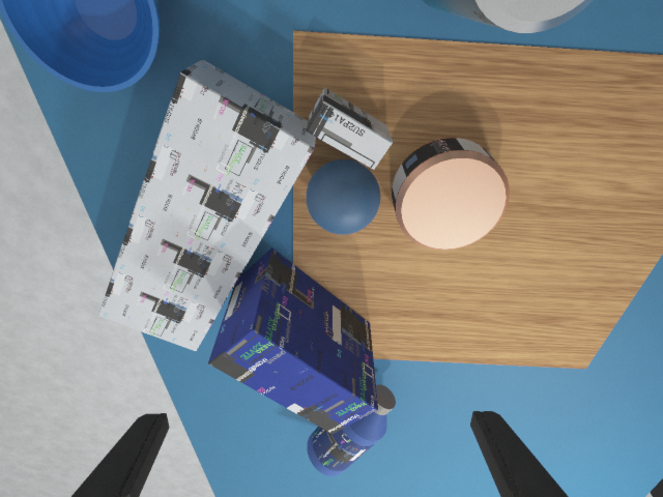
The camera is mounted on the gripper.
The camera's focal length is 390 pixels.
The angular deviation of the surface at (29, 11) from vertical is 31 degrees.
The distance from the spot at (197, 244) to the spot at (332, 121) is 13.9 cm.
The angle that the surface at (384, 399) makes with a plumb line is 0 degrees.
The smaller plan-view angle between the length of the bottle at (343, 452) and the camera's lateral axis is 62 degrees.
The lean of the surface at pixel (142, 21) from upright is 44 degrees.
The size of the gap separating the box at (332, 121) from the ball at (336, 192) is 0.6 cm.
